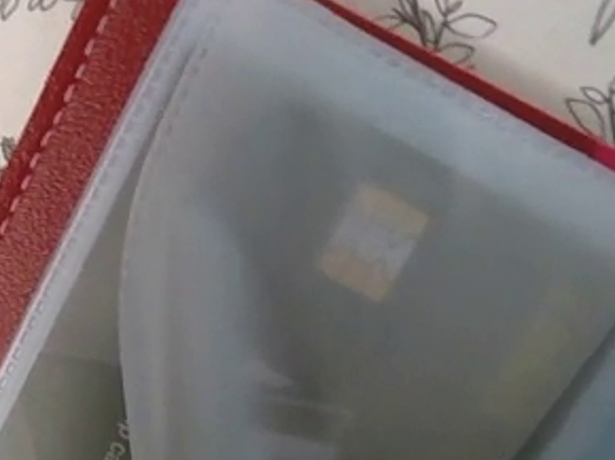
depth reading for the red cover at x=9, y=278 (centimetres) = 10.4
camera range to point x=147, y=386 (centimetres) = 9.3
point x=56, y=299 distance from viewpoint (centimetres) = 10.2
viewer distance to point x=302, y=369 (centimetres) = 9.4
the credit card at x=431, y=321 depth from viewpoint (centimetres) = 9.3
